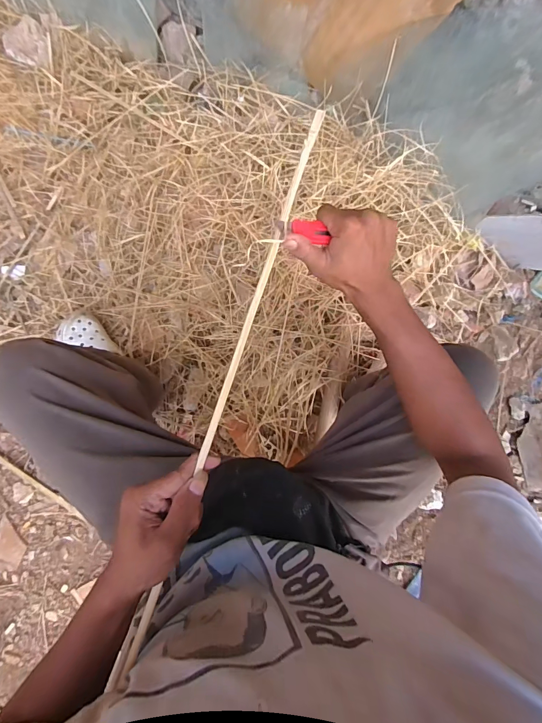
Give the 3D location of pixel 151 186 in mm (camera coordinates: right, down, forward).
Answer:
(-281, -410, 878)

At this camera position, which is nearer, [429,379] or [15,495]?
[429,379]

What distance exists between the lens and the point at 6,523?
833 mm

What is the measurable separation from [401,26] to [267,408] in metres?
0.846

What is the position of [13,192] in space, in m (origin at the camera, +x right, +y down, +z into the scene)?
(-0.603, -0.397, 0.877)

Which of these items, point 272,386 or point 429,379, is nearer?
point 429,379

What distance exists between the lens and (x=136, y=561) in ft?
1.020

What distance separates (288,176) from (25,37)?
2.463 feet

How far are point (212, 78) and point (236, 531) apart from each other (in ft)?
3.332

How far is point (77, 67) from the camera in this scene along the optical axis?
0.941 m

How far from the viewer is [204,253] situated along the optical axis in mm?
890

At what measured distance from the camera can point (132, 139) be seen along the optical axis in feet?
3.042

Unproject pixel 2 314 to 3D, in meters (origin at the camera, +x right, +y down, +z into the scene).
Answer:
(-0.636, -0.111, 0.885)

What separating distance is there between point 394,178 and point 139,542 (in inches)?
35.62

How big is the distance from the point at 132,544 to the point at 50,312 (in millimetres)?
758

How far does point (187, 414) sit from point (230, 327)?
228 mm

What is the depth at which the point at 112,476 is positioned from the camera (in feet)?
1.684

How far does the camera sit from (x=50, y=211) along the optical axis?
0.908 metres

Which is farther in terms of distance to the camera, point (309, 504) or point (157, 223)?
point (157, 223)

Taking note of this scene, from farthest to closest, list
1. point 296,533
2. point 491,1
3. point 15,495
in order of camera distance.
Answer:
point 15,495 → point 491,1 → point 296,533

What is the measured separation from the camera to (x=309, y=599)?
14.69 inches

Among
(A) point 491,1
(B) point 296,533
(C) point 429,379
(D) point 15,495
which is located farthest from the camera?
(D) point 15,495

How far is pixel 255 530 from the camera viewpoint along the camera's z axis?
47.6 centimetres
